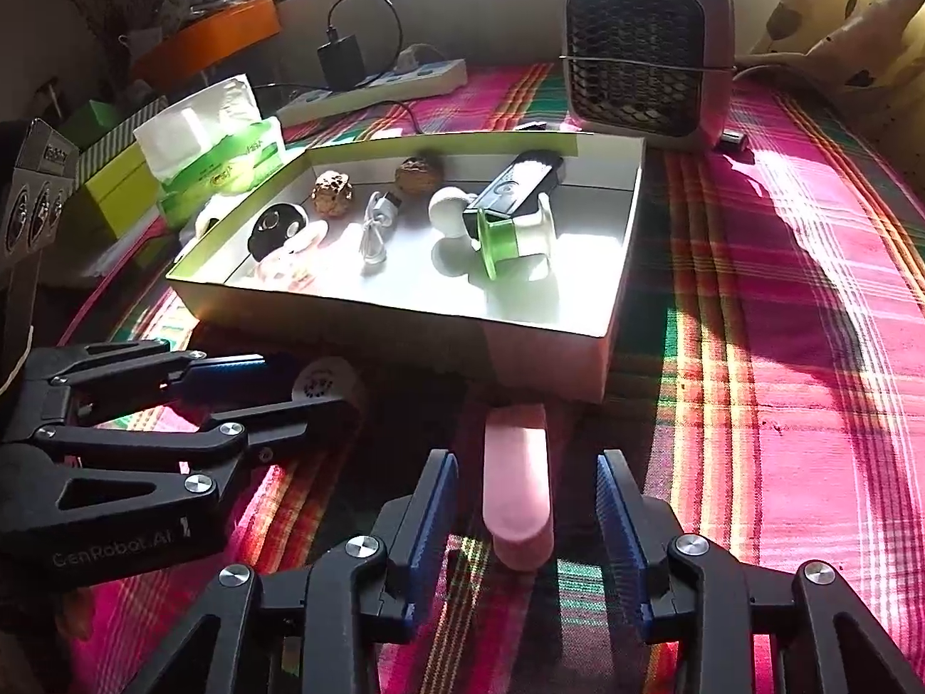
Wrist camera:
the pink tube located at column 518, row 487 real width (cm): 1.7
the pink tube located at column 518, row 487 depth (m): 0.106
